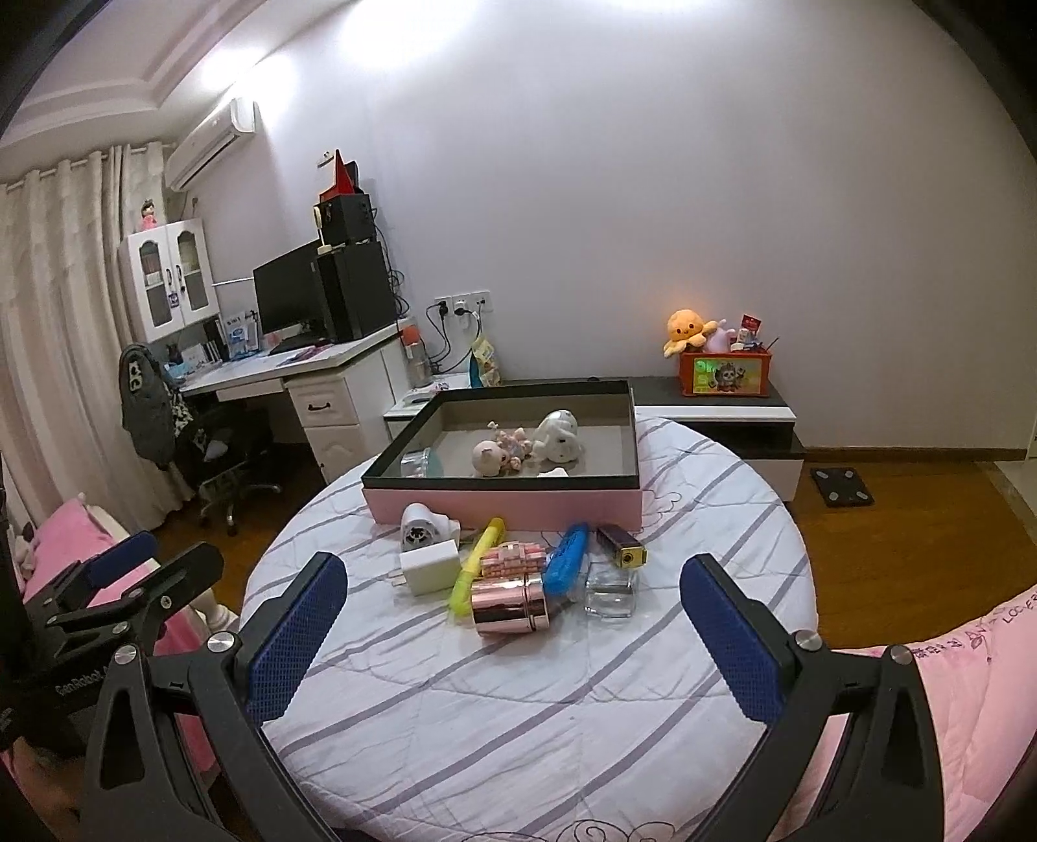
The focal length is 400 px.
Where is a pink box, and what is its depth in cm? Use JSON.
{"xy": [599, 489], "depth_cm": 33.2}
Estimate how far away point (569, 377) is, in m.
1.586
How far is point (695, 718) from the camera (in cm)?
17.9
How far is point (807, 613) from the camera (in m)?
0.219
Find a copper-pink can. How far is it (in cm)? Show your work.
Position in the image: (505, 606)
Edge pixels: (472, 609), (545, 601)
Size in the image = sqrt((545 - 472)**2 + (609 - 601)**2) = 73 px
True size ~ 4.9 cm
Depth = focal length * true size / size in the image = 400 * 4.9 / 73 = 26.8 cm
